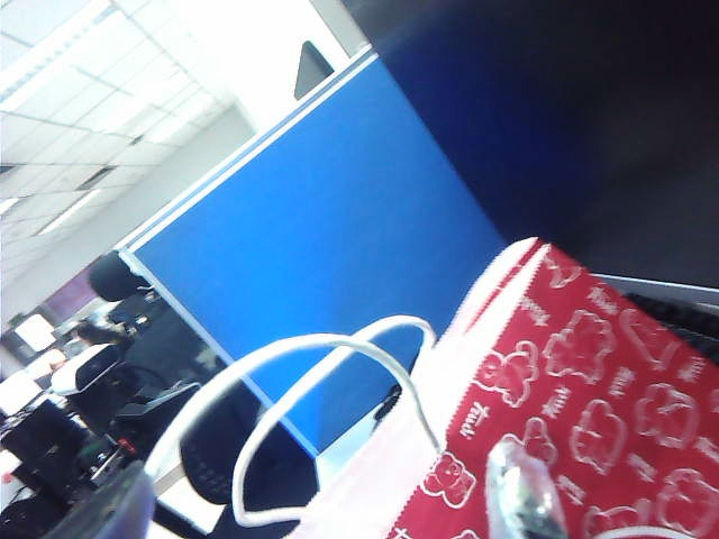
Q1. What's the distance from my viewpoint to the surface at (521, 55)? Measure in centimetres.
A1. 35.1 cm.

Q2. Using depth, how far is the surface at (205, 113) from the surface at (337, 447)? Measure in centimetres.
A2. 564.6 cm.

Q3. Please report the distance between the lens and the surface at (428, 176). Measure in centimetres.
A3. 81.2 cm.

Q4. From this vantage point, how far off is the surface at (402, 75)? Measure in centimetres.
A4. 50.5 cm.

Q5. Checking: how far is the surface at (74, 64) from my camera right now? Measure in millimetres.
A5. 3887 mm.

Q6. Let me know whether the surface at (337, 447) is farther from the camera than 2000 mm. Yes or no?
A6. No.

